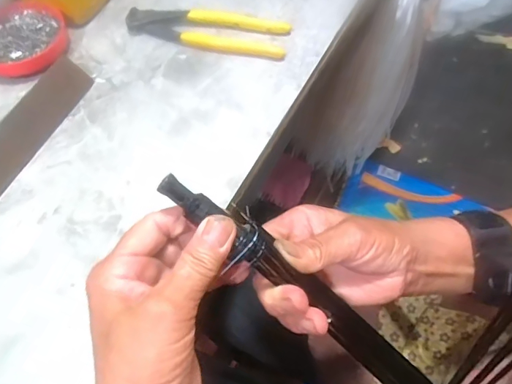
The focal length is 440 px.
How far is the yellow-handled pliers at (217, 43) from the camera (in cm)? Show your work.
Opposite edges: (125, 24), (285, 50)
Actual size across the view ≈ 16.6 cm
Size in the image = sqrt((285 - 125)^2 + (50 - 24)^2) = 162 px
Distance = focal length * actual size / size in the image = 440 * 16.6 / 162 = 45.1 cm
